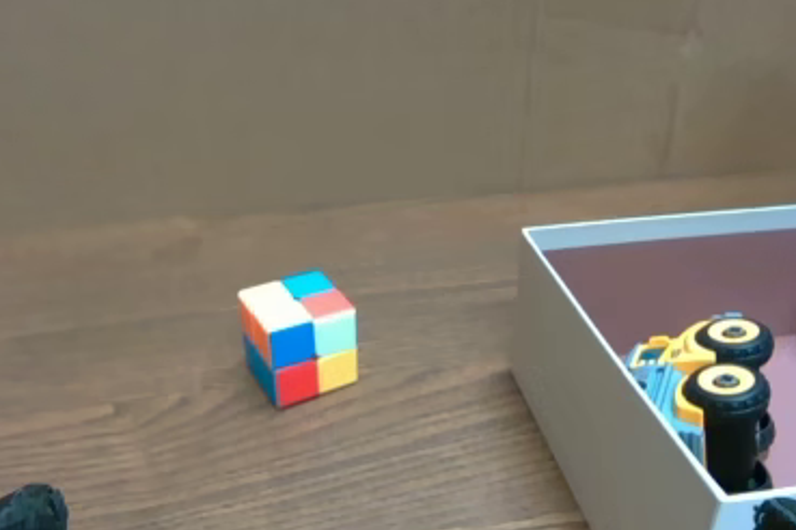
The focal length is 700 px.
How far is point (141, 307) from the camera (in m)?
0.470
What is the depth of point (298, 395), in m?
0.381
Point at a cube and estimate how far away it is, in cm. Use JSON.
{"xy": [296, 311], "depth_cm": 37.1}
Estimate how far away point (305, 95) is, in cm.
56.8
